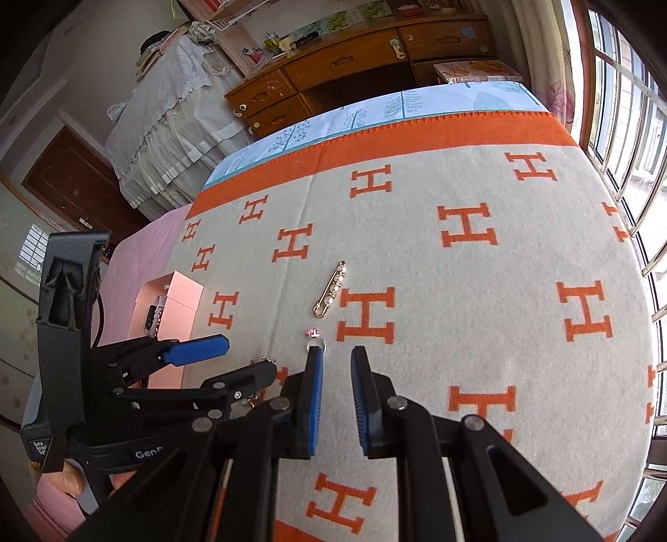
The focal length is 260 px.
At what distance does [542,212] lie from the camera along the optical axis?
155 mm

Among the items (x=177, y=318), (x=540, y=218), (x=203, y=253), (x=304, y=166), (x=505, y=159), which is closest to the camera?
(x=540, y=218)

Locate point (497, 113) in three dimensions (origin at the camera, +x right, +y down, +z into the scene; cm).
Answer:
(20.8, -22.2, 21.8)

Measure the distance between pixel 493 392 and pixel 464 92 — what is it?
0.395 m

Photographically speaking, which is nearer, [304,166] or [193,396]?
[193,396]

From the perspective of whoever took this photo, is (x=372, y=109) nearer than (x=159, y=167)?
Yes

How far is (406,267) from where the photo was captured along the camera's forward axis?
0.639 ft

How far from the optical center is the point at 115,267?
3.866 feet

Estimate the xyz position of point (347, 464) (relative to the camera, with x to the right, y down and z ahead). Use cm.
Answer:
(0.9, 12.5, 14.8)

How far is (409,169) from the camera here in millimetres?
238

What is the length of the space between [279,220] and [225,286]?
0.338 feet

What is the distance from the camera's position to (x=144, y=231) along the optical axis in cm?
103.9

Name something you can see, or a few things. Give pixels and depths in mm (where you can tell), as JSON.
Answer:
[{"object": "wooden desk", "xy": [354, 71], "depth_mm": 724}, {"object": "pink-stone ring", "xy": [316, 340]}]

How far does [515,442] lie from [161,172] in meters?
1.891

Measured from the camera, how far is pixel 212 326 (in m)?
0.271

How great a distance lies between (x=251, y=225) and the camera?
0.319 meters

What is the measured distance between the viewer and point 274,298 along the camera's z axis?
243mm

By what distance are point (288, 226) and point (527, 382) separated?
271mm
